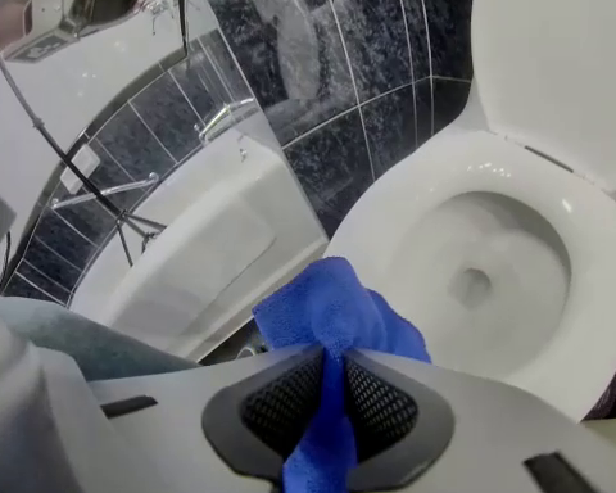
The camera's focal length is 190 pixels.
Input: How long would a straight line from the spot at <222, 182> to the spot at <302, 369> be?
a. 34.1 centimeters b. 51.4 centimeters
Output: b
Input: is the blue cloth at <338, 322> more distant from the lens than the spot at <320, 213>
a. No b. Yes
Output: a
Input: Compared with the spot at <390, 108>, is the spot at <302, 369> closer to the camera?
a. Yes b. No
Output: a
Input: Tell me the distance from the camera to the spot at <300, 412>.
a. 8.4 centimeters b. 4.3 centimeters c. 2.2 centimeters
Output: a
